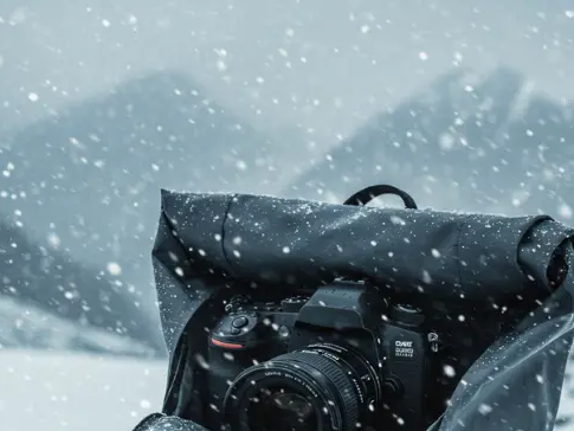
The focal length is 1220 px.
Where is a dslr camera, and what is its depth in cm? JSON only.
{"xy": [323, 371], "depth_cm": 69.3}
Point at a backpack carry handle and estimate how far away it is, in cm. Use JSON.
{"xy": [380, 192], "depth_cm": 83.1}
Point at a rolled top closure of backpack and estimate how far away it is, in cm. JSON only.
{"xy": [359, 246], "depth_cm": 76.4}
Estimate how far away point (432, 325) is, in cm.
77.1
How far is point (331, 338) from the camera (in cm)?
74.7
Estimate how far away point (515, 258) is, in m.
0.708
